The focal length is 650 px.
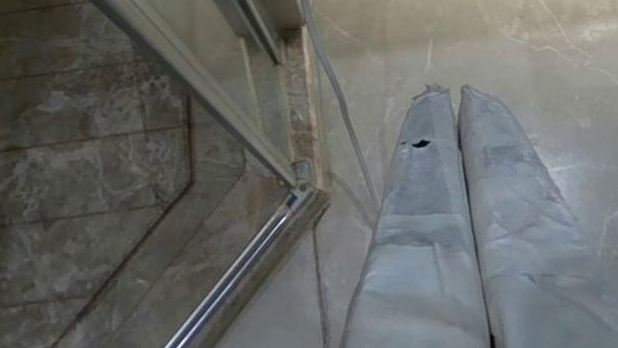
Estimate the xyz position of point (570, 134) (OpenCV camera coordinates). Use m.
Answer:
(0.276, -0.041, 0.660)

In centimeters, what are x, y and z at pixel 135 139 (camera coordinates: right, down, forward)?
(-17.8, -3.6, 71.0)

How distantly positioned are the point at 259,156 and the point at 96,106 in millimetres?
295

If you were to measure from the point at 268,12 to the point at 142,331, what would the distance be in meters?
0.327

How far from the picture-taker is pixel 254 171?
65.8cm

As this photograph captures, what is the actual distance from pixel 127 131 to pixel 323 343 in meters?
0.300

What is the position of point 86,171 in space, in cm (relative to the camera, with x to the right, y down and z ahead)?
(-22.6, -0.3, 70.9)

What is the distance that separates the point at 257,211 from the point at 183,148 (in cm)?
11.3

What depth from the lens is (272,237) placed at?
643mm

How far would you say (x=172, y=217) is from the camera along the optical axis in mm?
683

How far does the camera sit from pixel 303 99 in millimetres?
675

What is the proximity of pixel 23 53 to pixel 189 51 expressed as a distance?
51.4cm

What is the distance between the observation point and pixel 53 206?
0.705 m

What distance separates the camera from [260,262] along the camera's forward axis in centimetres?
64.4

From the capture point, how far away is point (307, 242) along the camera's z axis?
0.678m

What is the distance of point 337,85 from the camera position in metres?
0.705

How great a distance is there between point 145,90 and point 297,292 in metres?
0.269

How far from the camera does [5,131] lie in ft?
2.407
